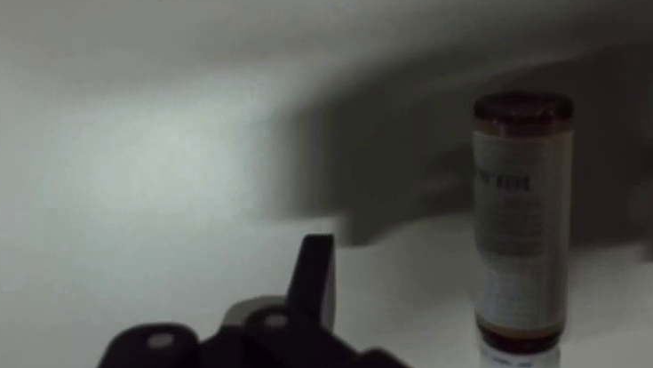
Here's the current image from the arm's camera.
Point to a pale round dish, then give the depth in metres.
not in view
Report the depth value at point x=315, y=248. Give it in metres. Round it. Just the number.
0.15
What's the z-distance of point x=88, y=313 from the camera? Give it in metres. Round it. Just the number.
0.19
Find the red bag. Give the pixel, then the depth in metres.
not found
